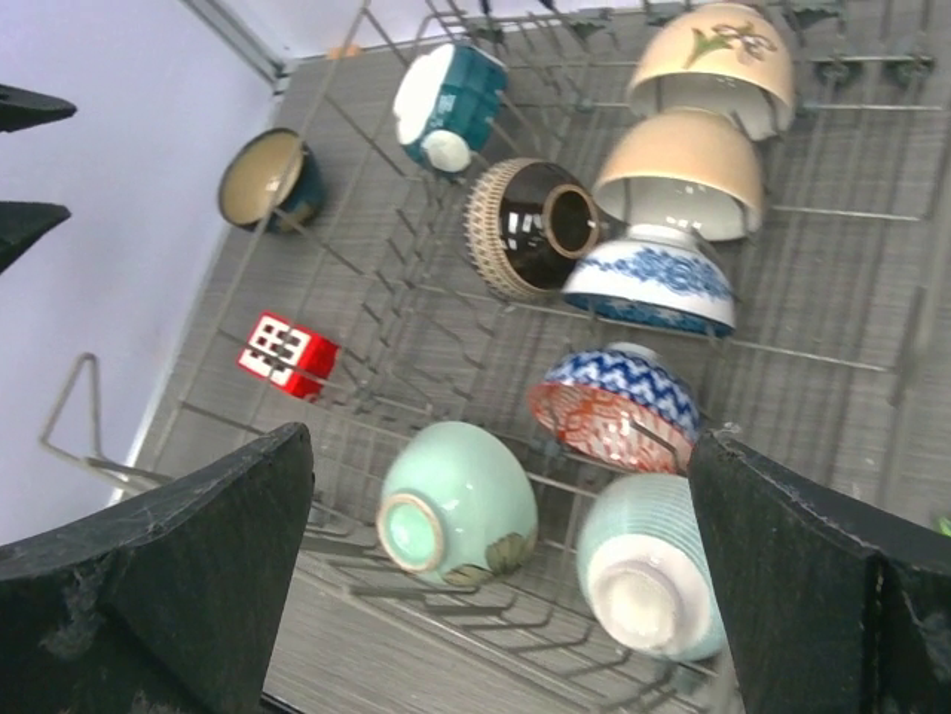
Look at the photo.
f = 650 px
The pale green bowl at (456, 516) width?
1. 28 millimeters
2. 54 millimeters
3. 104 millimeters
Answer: 3. 104 millimeters
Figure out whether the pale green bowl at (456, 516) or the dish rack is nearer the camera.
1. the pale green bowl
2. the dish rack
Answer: 1. the pale green bowl
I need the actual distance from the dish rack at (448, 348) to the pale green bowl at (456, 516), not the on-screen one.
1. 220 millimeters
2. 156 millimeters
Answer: 1. 220 millimeters
